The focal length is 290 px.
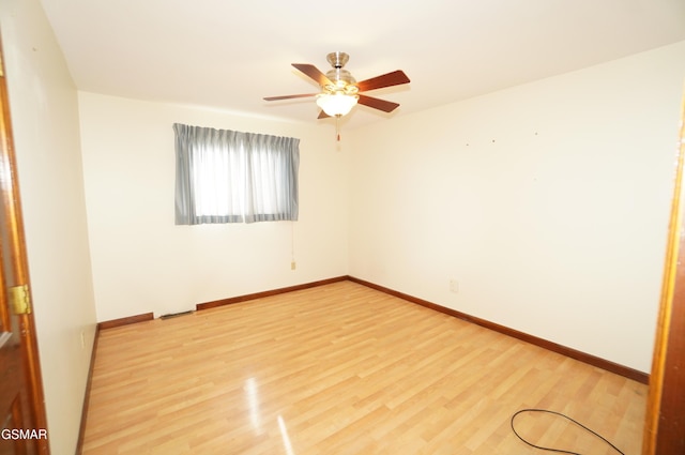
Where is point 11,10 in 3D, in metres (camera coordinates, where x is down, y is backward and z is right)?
(-0.81, -1.07, -1.23)

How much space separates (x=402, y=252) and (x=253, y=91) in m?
2.65

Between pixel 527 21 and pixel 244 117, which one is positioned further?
pixel 244 117

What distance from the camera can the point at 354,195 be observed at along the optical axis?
184 inches

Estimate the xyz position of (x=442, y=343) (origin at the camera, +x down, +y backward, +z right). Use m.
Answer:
(1.11, -2.75, 0.96)

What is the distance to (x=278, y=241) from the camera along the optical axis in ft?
13.5

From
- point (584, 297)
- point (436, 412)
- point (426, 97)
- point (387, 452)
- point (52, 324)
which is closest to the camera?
point (52, 324)

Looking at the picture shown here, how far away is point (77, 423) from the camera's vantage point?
1594 mm

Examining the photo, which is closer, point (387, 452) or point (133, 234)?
point (387, 452)

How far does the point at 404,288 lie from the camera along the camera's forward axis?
3.95m

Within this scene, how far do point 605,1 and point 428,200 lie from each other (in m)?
2.24

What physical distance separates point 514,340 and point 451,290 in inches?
31.2

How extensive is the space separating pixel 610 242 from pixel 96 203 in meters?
4.66

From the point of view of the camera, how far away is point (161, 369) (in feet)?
7.61

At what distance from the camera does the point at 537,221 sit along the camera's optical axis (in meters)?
2.64

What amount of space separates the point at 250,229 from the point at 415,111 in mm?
2627

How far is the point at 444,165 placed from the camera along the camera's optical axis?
11.0 ft

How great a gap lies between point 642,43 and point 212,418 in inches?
148

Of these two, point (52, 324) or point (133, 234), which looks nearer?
point (52, 324)

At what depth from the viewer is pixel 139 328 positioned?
10.0ft

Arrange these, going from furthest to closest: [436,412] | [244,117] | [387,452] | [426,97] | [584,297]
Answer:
1. [244,117]
2. [426,97]
3. [584,297]
4. [436,412]
5. [387,452]

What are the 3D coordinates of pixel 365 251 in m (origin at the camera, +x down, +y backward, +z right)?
(0.37, -4.55, 0.37)

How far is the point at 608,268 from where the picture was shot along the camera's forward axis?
2.28 metres
